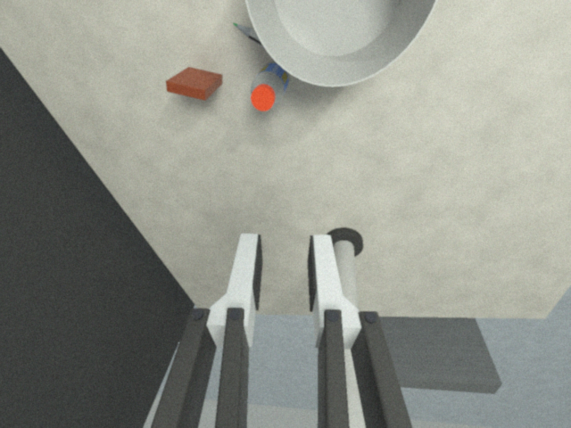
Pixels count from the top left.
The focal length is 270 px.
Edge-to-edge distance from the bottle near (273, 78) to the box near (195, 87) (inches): 2.4
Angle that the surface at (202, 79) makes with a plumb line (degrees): 0
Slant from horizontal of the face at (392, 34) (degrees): 88
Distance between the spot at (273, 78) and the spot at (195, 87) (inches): 4.3
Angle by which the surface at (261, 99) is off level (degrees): 0
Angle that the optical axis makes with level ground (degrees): 48
